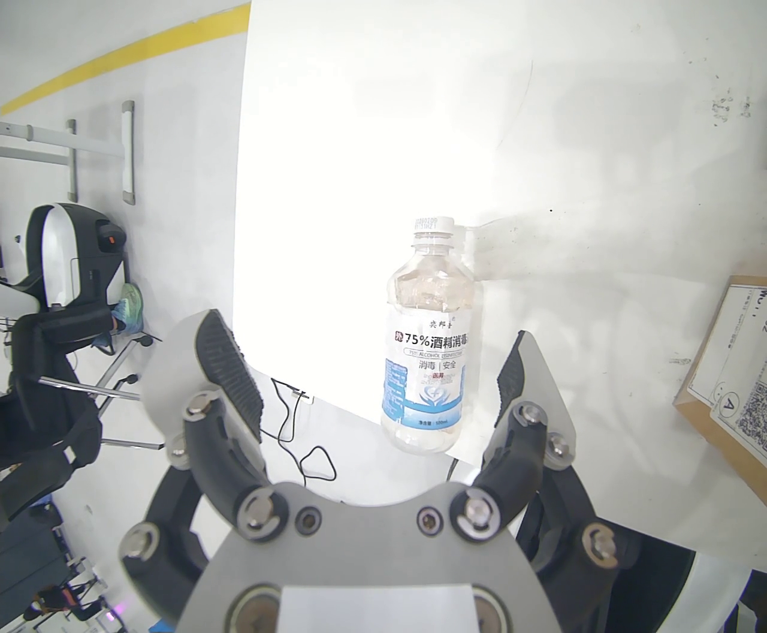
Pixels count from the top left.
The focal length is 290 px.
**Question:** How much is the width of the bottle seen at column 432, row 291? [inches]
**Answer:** 2.4 inches

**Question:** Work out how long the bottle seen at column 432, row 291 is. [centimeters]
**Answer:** 17.4 centimeters

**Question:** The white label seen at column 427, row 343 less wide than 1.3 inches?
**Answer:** Nope

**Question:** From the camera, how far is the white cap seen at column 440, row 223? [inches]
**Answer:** 7.6 inches

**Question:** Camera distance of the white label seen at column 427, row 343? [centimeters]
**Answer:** 20.2 centimeters

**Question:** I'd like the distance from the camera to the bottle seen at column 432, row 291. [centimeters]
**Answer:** 19.7 centimeters

